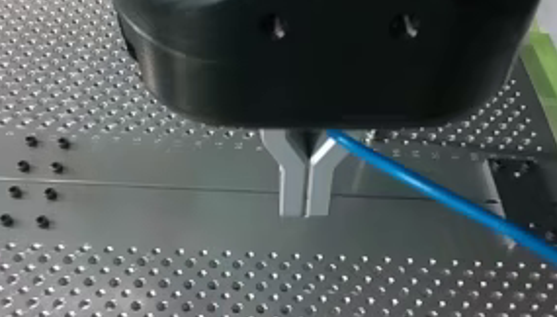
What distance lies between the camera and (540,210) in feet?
1.86

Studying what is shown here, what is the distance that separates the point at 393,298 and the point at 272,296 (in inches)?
3.99

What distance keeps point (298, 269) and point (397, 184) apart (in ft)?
0.46

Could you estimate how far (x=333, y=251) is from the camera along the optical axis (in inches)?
20.43

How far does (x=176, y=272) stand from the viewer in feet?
1.61

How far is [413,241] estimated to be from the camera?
535 mm

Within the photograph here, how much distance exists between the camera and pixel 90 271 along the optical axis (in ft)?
1.58

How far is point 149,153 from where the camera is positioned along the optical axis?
0.57 meters

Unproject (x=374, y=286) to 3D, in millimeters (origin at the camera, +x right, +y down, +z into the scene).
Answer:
(81, 108, 501)

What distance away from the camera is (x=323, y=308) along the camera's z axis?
0.48 meters

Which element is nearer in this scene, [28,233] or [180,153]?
[28,233]

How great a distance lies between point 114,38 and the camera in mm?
670

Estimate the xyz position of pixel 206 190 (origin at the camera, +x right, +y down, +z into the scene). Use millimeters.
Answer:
(-67, 30, 547)

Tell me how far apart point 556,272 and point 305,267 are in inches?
8.69

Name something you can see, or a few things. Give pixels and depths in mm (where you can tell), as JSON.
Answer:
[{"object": "thin blue cable", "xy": [487, 218]}, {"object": "silver perforated table", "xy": [36, 308], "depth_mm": 457}]

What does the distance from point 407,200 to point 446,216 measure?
0.124 ft

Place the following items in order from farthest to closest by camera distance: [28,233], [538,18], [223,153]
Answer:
[538,18] → [223,153] → [28,233]

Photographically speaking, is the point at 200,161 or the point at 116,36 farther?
the point at 116,36
